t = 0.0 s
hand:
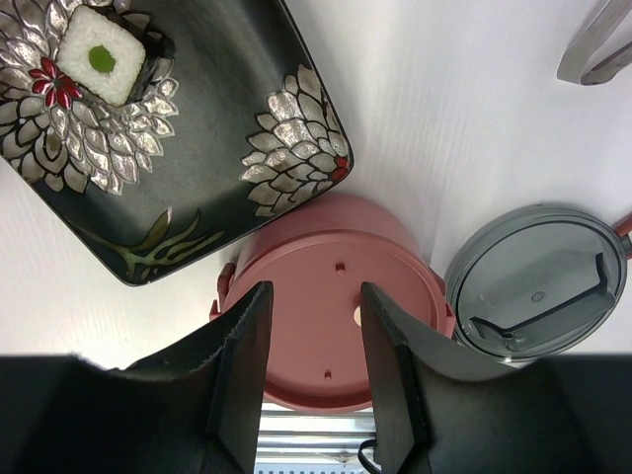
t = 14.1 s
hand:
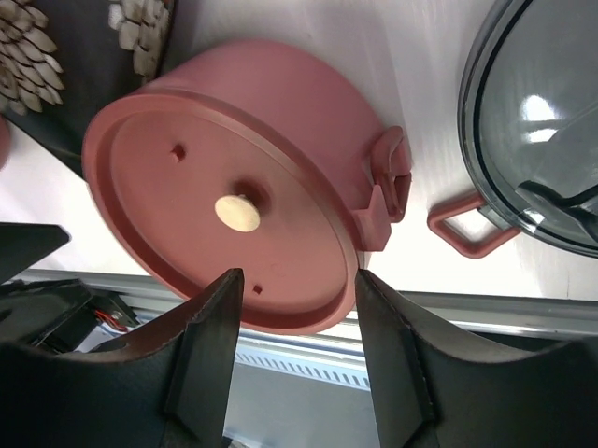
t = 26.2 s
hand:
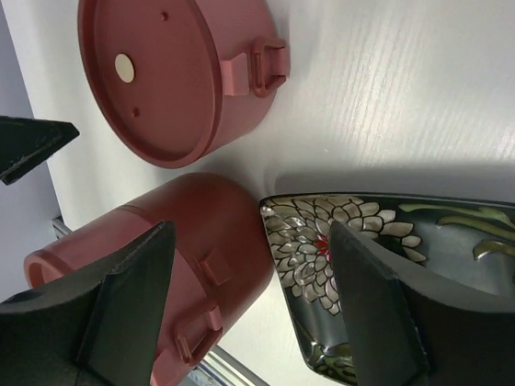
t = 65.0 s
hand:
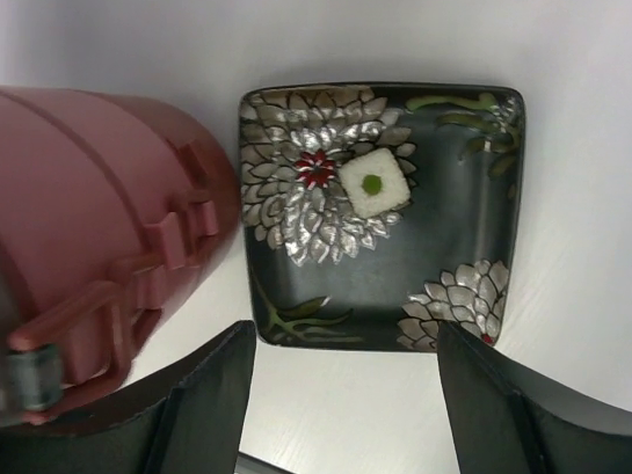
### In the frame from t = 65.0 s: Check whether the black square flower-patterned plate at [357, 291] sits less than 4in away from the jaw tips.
No

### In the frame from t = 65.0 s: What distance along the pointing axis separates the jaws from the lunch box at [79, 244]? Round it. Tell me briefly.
About 1in, forward only.

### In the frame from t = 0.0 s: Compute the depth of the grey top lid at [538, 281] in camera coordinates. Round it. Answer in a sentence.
The depth is 12in.

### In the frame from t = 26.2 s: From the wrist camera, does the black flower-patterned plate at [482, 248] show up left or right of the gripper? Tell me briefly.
From what I can see, right.

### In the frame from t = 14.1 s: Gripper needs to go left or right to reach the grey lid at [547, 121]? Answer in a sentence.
For the grey lid at [547, 121], it's right.

